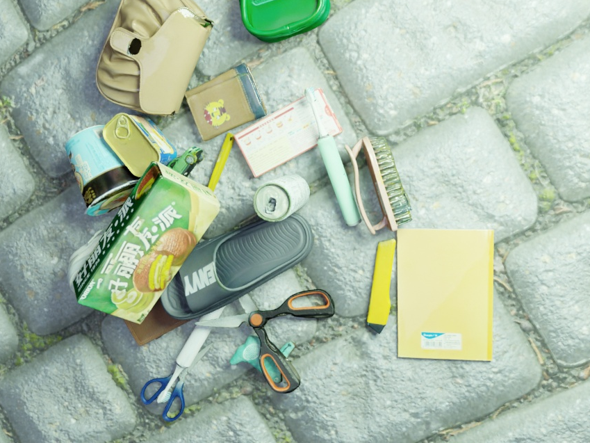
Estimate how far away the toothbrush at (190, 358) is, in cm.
106.7
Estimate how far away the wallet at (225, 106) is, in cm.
101.0
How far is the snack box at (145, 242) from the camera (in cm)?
97.8
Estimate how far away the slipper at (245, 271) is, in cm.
99.2
